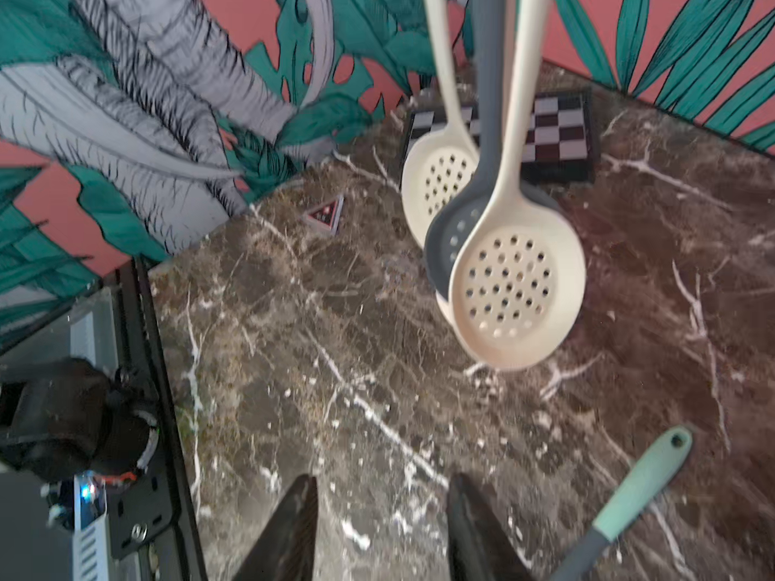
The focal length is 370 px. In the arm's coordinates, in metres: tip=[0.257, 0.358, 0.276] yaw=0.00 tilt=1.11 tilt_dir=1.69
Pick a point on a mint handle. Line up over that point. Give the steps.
Mint handle: at (640, 487)
Spot straight below the gripper: (456, 545)
Gap right in the image ≈ 0.144 m
Gap up in the image ≈ 0.033 m
Image right, in the arm's axes = (cos(yaw), sin(yaw)) = (cos(0.00), sin(0.00)) = (1.000, 0.000)
Image up, in the arm's axes = (-sin(yaw), cos(yaw)) = (0.000, 1.000)
Move = gap right * image right + gap up * image up = 0.144 * (1.000, 0.000) + 0.033 * (0.000, 1.000) = (0.144, 0.033) m
Target = tip + move = (0.257, 0.358) + (0.144, 0.033) = (0.401, 0.391) m
Length of the move = sqrt(0.144^2 + 0.033^2) = 0.148 m
Already lined up (within 0.02 m)? 0.148 >= 0.02, so no
